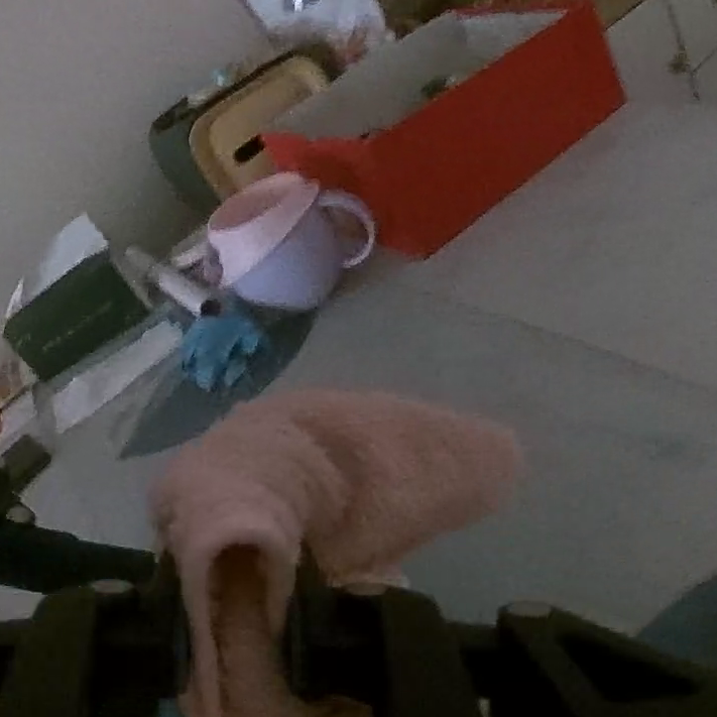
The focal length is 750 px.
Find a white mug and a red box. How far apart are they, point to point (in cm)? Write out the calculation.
White mug: at (275, 239), depth ≈ 54.2 cm
Red box: at (539, 76), depth ≈ 54.9 cm
Offset in the image plane ≈ 26.3 cm
Depth offset = 54.9 - 54.2 = 0.7 cm
Distance = √(offset in the image plane² + depth offset²) = √(26.3² + 0.7²) = 26.3 cm
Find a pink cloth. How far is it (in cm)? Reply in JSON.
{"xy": [359, 476], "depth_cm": 14.1}
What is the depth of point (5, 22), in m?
0.785
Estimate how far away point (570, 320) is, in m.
0.431
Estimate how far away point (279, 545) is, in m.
0.111
